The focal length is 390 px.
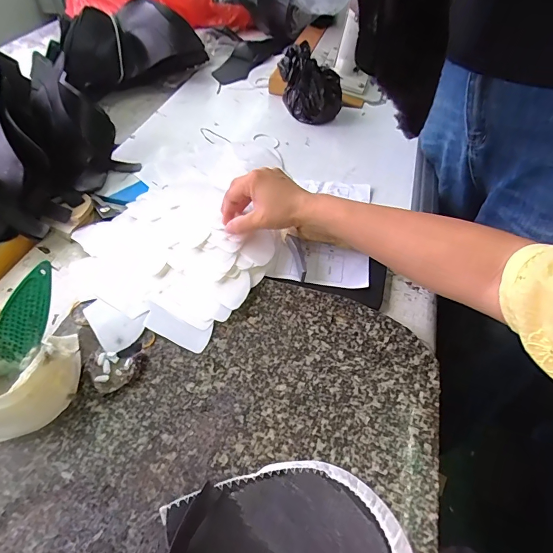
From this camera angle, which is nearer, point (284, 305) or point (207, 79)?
point (284, 305)

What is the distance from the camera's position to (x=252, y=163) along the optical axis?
2.040 ft

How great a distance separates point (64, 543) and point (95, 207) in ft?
1.327

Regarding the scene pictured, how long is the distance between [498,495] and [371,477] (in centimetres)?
95.1

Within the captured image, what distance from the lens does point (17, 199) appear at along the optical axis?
486 mm

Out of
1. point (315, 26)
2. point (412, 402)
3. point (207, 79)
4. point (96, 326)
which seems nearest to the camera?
point (412, 402)

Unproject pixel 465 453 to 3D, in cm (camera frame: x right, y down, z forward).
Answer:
(52.3, 48.9, 107.9)

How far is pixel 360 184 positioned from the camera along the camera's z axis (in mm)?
598

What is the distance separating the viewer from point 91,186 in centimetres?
59.7

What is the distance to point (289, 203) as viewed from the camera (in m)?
0.420

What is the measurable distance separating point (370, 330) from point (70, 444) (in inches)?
11.82

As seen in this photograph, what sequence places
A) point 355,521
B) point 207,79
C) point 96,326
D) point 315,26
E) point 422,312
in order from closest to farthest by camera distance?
point 355,521
point 96,326
point 422,312
point 207,79
point 315,26

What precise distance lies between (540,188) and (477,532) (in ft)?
3.088

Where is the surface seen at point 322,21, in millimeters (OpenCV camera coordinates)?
(126, -695, 1063)

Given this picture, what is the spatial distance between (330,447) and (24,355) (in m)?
0.272

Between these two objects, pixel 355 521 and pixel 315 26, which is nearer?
pixel 355 521

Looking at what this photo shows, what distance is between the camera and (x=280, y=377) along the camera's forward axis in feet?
1.234

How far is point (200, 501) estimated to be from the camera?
0.949 feet

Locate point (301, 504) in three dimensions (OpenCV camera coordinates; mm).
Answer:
(19, 175, 298)

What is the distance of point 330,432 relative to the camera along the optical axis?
34.3cm

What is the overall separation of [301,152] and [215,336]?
15.66 inches

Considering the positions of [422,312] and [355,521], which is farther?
[422,312]

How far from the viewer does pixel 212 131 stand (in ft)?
2.301
